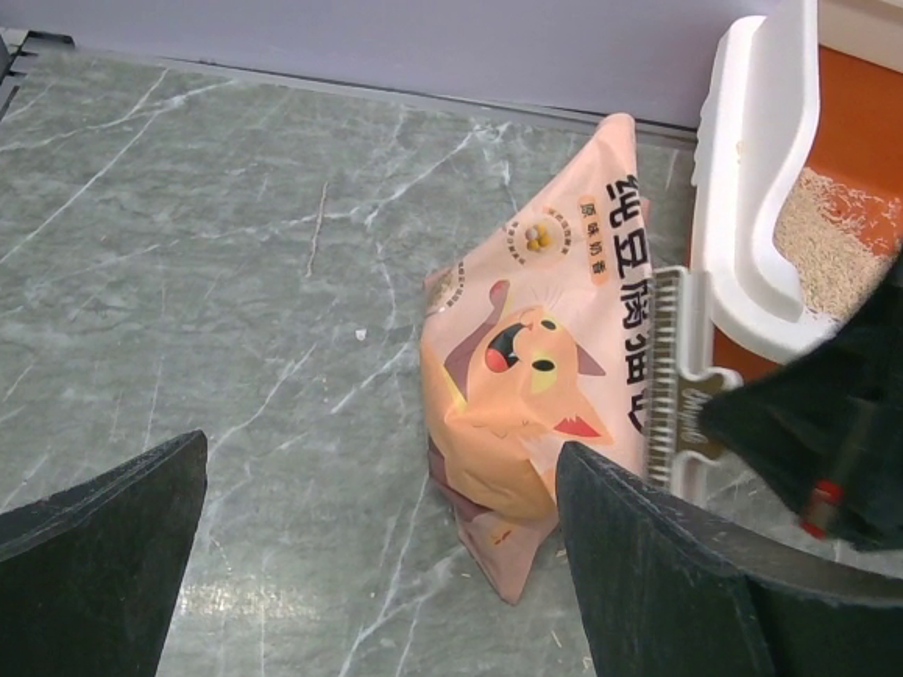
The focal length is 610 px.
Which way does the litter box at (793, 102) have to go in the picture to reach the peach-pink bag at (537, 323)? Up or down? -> down
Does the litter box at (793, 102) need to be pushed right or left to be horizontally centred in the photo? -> left
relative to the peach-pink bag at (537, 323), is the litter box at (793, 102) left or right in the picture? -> right
